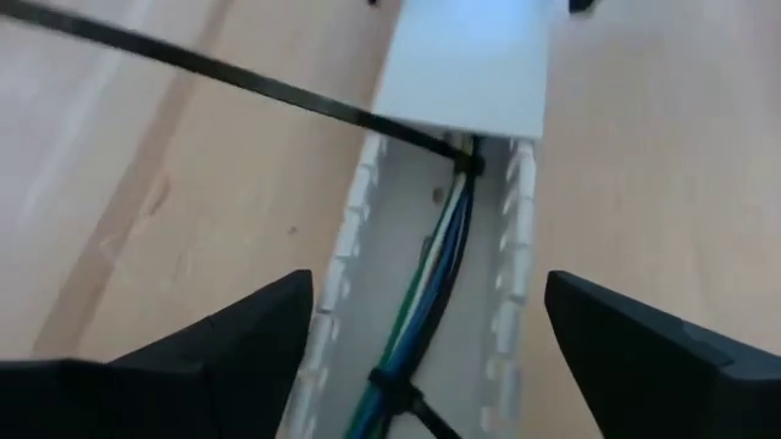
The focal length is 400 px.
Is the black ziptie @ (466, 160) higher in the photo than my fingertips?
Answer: yes
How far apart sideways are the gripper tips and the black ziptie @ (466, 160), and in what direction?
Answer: 2.1 centimetres to the right
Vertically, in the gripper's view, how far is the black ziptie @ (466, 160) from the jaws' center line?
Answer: 2.3 centimetres up
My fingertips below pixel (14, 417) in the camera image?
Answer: no
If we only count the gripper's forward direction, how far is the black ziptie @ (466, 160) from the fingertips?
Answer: 7.0 centimetres
